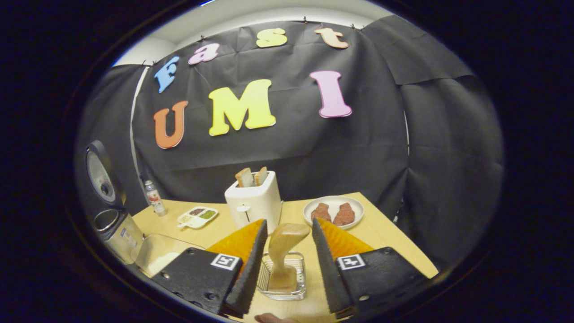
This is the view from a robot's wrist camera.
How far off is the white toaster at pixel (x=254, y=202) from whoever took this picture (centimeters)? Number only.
34.5
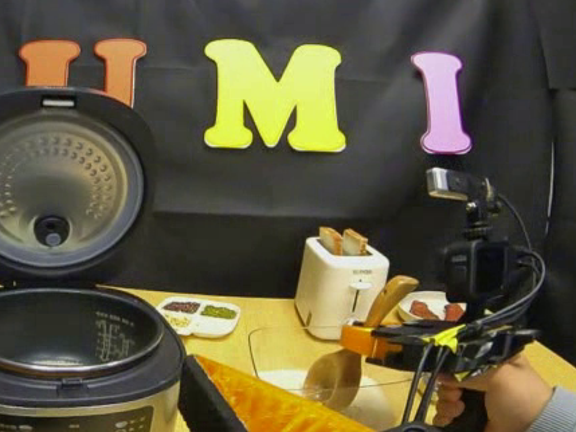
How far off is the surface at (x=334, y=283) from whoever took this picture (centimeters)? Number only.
69.4
